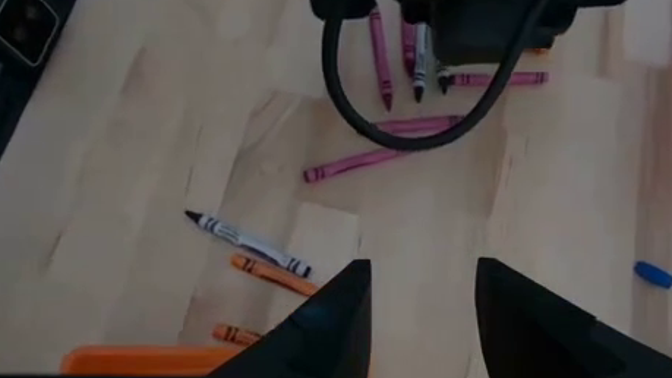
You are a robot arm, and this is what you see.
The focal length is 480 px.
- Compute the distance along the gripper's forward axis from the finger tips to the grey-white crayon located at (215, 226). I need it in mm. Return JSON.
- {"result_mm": 191}
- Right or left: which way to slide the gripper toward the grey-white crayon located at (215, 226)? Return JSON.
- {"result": "left"}
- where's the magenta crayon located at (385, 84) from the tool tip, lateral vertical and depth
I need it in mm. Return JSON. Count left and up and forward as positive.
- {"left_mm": 2, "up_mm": 9, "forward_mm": 268}
